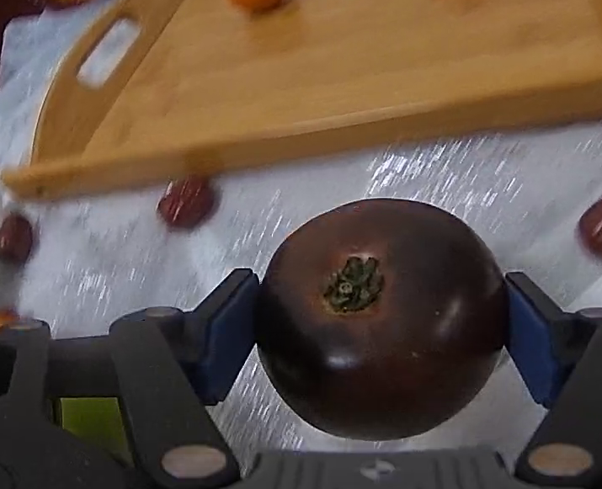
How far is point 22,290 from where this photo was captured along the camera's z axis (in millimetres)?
325

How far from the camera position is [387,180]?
259mm

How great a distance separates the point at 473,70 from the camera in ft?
0.904

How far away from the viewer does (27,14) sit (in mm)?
645

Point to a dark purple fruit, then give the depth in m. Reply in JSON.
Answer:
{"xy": [378, 316], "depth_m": 0.122}

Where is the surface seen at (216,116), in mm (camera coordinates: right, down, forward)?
(-46, -68, 334)

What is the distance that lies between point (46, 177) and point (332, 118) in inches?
6.92

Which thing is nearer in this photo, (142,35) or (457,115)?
(457,115)

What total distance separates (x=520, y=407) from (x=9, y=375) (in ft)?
0.478

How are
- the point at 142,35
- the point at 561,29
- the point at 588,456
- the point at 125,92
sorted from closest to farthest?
the point at 588,456
the point at 561,29
the point at 125,92
the point at 142,35

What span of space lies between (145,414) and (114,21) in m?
0.420

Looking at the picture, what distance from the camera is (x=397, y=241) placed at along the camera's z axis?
0.423ft

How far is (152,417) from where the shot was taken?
0.073m

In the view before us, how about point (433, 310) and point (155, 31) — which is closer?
point (433, 310)

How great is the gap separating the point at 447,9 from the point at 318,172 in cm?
12.5

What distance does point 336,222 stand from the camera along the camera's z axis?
0.138 meters

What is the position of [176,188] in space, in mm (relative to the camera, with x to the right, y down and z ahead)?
(-60, -26, 298)

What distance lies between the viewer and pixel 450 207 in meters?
0.241
